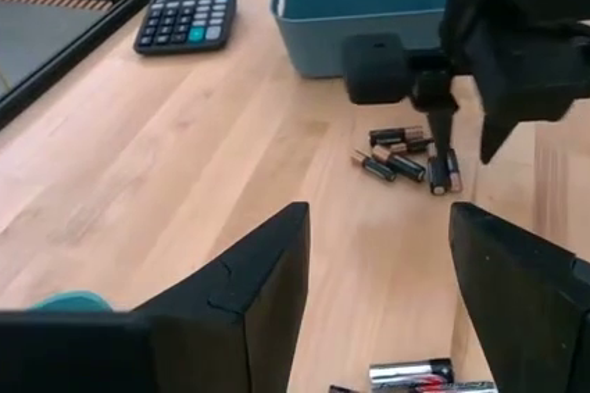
left or right from the gripper to the dark battery at (x=397, y=163)	right
the dark battery at (x=397, y=163) forward distance from tips along the tool axis	0.260m
